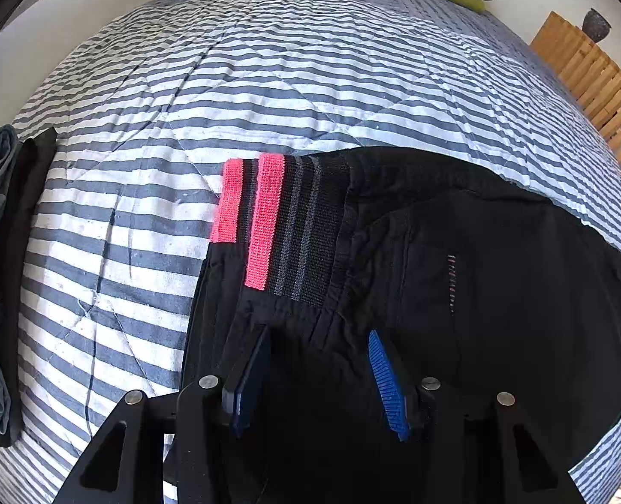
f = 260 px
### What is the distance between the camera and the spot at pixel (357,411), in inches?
4

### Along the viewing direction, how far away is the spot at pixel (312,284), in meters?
0.13

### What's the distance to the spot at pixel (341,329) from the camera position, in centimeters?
12

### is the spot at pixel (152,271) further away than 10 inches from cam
no

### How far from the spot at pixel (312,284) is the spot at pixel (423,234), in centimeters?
7

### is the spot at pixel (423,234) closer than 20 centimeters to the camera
yes

